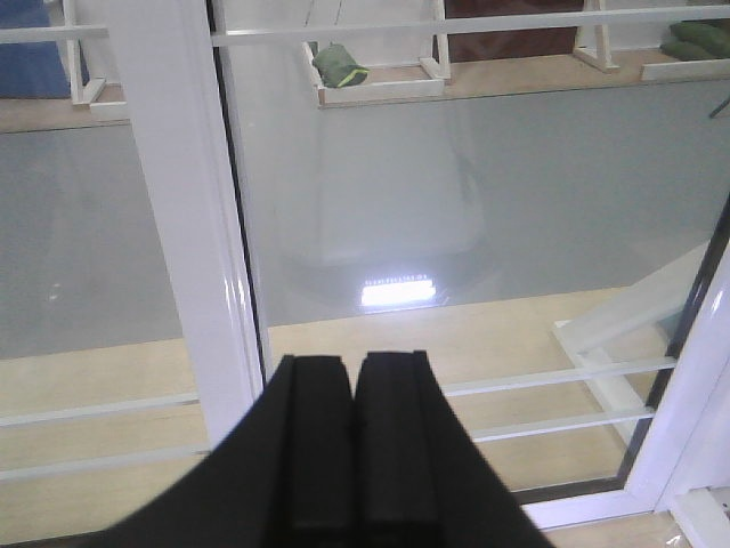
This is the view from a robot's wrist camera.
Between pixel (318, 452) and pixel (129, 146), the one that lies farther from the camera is pixel (129, 146).
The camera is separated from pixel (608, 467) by 96cm.
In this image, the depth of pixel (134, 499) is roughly 90cm.
